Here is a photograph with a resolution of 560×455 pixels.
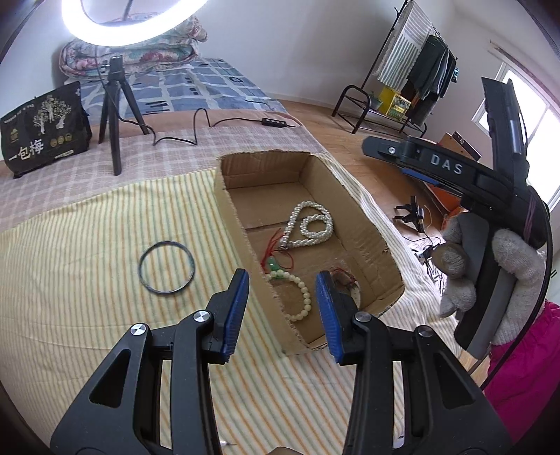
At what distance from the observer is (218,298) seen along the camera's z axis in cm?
9.3

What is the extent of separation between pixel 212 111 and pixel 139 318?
50.5 cm

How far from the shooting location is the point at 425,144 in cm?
11.2

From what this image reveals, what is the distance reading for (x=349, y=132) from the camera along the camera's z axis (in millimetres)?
1661

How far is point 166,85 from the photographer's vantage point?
61.3 centimetres

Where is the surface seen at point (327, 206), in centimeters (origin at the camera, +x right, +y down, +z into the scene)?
(7.4, -2.3, 34.1)

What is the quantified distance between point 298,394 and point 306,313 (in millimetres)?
96

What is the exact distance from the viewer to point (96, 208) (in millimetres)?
224

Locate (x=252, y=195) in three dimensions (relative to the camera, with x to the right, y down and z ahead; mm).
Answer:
(-43, -39, 326)

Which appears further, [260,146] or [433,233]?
[433,233]

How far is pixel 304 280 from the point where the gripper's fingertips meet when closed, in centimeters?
14.0

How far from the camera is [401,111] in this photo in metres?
1.80

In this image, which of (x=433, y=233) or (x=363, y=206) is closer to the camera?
(x=363, y=206)

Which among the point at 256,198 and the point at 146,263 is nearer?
the point at 146,263

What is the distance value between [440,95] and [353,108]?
3.412 feet

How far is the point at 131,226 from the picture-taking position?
23.2 centimetres

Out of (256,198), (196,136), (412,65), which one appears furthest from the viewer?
(412,65)

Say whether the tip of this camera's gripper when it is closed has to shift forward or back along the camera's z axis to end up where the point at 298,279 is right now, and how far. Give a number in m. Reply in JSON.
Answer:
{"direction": "forward", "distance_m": 0.119}

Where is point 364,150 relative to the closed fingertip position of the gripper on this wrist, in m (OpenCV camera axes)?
(0.074, -0.097, 0.043)

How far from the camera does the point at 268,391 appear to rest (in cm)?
16.8

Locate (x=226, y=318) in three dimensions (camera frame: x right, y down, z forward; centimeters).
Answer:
(-2.2, 3.9, 7.8)

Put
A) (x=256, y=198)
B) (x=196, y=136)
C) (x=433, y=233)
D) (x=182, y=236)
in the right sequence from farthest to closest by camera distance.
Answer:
(x=433, y=233)
(x=196, y=136)
(x=256, y=198)
(x=182, y=236)

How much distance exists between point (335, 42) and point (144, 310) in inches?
84.60

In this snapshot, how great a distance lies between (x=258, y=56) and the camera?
1.30 m

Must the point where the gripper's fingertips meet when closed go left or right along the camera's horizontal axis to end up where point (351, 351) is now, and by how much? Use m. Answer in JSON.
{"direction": "right", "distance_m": 0.025}

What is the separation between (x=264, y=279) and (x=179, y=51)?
1.10 metres

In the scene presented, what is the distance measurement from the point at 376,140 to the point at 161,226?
26.2 cm
